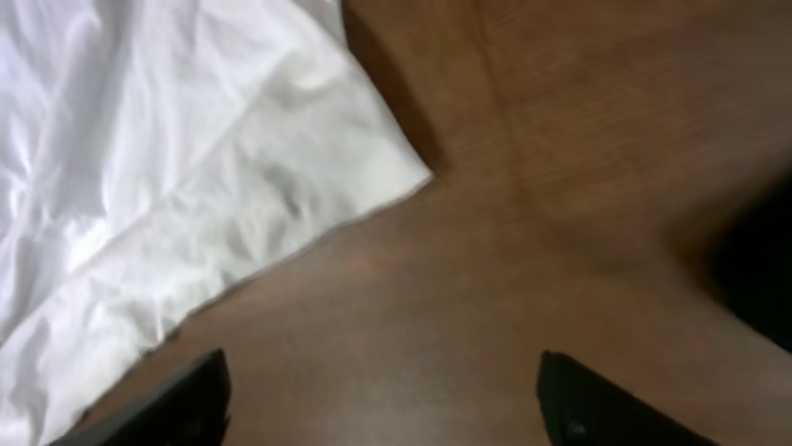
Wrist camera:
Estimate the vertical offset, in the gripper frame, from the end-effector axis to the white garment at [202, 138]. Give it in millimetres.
The gripper should go 25 millimetres up.

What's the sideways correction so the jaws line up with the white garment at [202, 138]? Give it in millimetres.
Probably 98 millimetres left.

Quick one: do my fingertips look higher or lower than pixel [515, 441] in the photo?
In the photo, the fingertips appear higher than pixel [515, 441].

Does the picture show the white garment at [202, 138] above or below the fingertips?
In the picture, the white garment at [202, 138] is above the fingertips.

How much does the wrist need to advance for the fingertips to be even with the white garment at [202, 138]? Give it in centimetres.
That'd be 13.2 centimetres.

